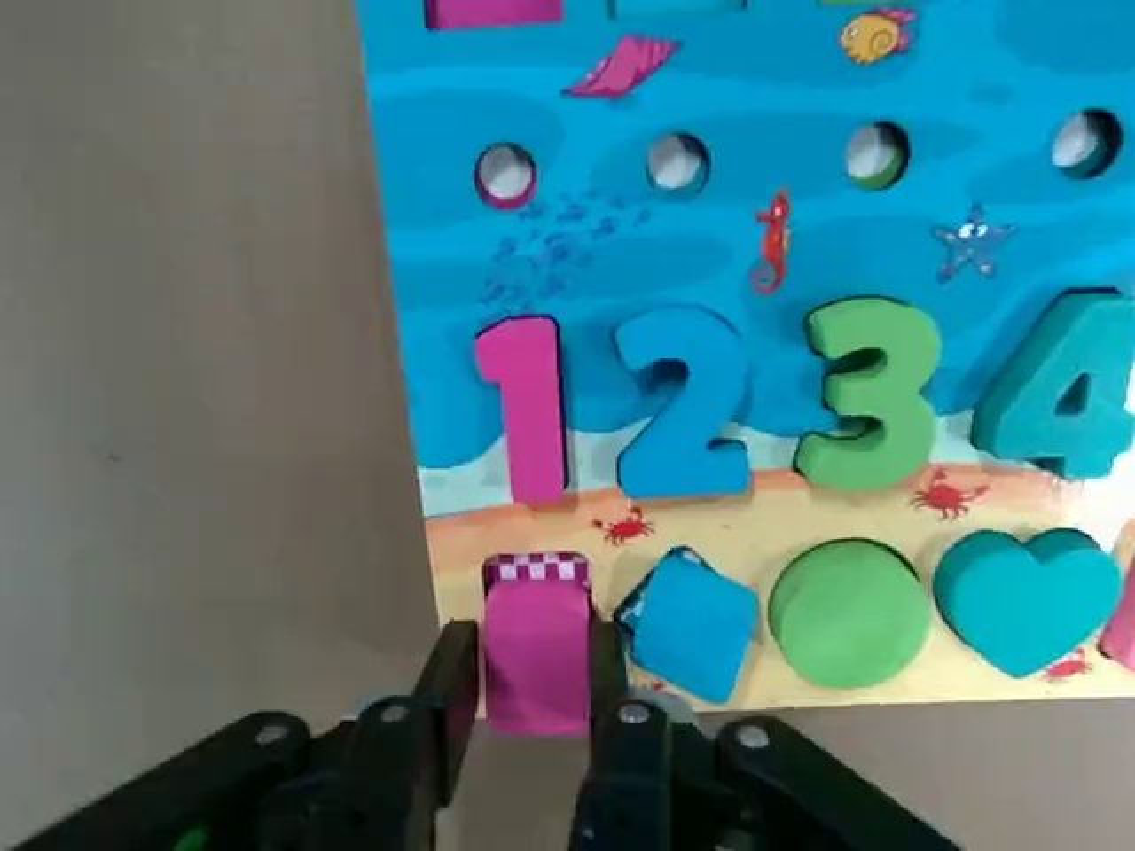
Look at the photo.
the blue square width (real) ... 2.7 cm
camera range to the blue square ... 15.5 cm
